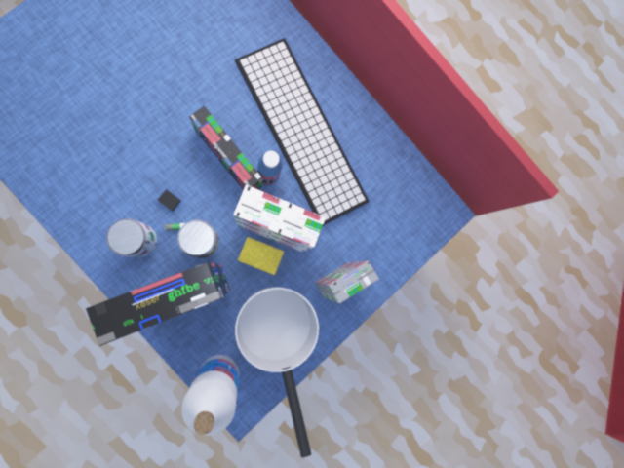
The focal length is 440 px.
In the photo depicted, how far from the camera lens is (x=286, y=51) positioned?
1.033 m

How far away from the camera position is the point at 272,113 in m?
1.017

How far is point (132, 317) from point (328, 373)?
110.8cm

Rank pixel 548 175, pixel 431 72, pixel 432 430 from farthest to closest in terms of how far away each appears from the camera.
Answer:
pixel 548 175 > pixel 432 430 > pixel 431 72

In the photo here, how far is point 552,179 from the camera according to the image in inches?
72.11

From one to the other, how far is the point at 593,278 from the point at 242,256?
5.149ft

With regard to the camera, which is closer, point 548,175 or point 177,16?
point 177,16

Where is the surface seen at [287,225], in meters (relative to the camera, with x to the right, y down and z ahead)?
(-0.046, -0.015, 0.813)

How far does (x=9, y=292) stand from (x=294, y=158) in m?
1.183

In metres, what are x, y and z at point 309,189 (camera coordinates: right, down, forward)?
(-0.006, -0.102, 1.014)

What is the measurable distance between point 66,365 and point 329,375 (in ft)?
3.021

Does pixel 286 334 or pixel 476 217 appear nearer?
pixel 286 334

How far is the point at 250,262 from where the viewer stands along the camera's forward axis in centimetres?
96.8

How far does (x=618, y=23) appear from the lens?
193.3 cm

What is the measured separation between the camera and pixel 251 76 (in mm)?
1017

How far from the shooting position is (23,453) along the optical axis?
1.490 meters

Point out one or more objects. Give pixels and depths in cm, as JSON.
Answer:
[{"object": "can", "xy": [198, 239], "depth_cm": 88.2}, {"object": "bottle", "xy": [269, 168], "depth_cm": 88.8}, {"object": "keyboard", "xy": [301, 131], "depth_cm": 102.6}, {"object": "box", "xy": [225, 149], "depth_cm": 91.7}]

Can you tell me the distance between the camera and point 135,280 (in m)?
0.964
